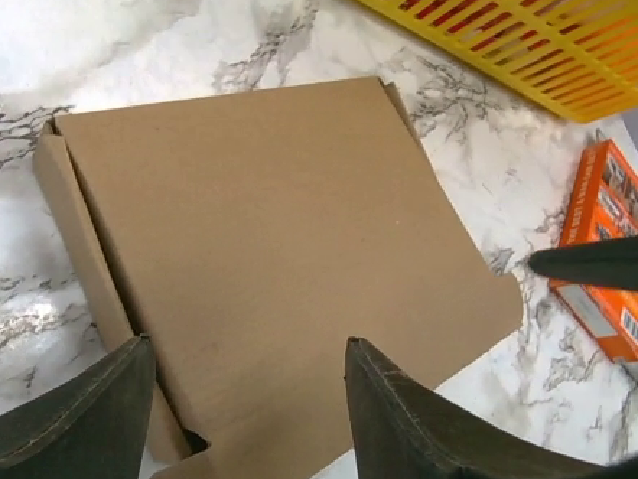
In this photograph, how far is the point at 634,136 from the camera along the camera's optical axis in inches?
25.93

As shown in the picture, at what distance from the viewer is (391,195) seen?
0.286 metres

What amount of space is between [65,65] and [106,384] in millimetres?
191

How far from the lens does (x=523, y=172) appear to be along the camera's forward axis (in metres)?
0.467

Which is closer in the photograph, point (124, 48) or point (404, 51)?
point (124, 48)

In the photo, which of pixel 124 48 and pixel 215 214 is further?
pixel 124 48

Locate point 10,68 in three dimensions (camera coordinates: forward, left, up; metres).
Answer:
(0.230, 0.129, 0.072)

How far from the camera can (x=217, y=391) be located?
0.193 meters

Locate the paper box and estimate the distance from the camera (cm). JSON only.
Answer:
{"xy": [269, 245], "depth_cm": 23.0}

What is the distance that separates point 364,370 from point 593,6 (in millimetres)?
354

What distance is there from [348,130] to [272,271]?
9.6cm

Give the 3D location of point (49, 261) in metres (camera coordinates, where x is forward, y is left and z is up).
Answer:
(0.217, 0.107, -0.009)

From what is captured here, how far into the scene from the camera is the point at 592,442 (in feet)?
1.381

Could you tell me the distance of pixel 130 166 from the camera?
8.25 inches

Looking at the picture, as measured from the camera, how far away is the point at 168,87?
0.277 metres

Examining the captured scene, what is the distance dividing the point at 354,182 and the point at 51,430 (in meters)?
0.209

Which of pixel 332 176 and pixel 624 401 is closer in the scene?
pixel 332 176

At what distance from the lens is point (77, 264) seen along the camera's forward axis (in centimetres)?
21.3
